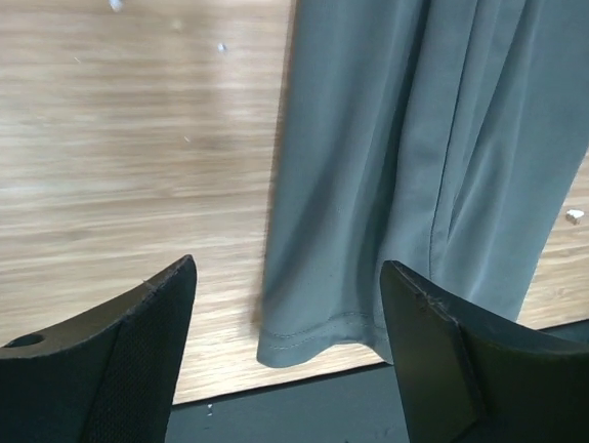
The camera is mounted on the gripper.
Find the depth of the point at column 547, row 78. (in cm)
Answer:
22.6cm
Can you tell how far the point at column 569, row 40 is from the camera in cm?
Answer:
22.1cm
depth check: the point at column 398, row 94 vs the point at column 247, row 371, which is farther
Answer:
the point at column 247, row 371
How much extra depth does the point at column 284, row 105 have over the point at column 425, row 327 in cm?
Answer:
9.2cm
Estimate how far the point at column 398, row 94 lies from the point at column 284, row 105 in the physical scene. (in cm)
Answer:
6.0cm
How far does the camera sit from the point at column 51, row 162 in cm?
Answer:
17.7cm
